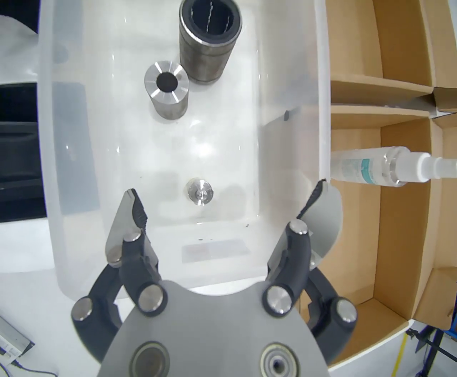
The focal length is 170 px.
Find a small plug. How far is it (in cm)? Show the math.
Location: (198, 192)
Opposite edges: (190, 200), (208, 182)
Size in pixels = √((208 − 190)² + (200 − 182)²) = 25 px
Physical size ≈ 2.4 cm
Distance from the camera = focal length × physical size / size in pixels = 170 × 2.4 / 25 = 16.3 cm
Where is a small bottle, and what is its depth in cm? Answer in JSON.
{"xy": [371, 167], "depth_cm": 16.4}
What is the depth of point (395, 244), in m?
0.254
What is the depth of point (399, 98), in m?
0.214
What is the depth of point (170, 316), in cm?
5.3
